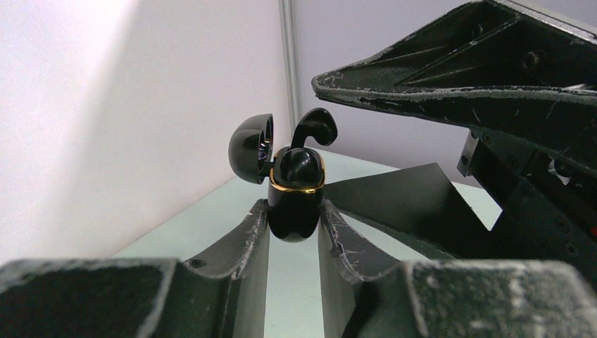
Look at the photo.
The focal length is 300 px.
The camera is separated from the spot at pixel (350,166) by 821mm.
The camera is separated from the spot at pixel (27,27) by 428mm.
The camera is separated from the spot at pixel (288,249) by 567mm.
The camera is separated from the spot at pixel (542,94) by 89mm.
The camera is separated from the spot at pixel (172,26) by 597mm.
